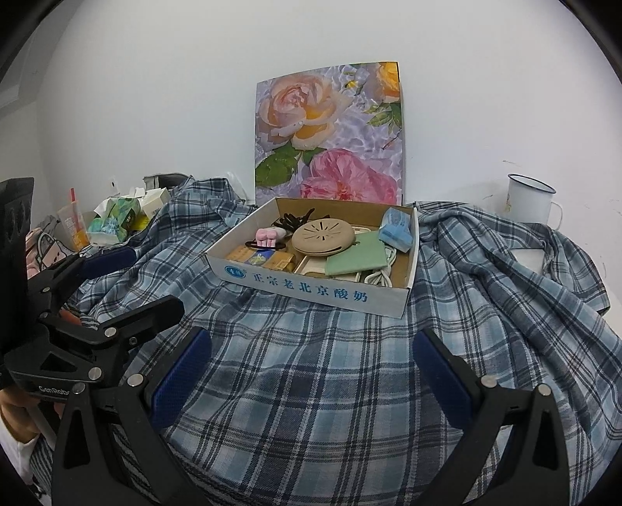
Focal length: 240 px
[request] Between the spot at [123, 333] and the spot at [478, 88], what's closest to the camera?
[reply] The spot at [123, 333].
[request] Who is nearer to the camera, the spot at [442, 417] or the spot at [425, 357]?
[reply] The spot at [425, 357].
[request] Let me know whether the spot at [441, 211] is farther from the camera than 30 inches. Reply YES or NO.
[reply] NO.
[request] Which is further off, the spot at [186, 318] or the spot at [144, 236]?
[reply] The spot at [144, 236].
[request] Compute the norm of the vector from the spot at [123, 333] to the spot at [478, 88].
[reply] 24.5 inches.
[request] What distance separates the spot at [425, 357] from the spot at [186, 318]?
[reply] 9.9 inches.
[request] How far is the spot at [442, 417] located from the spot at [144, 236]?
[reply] 22.0 inches.
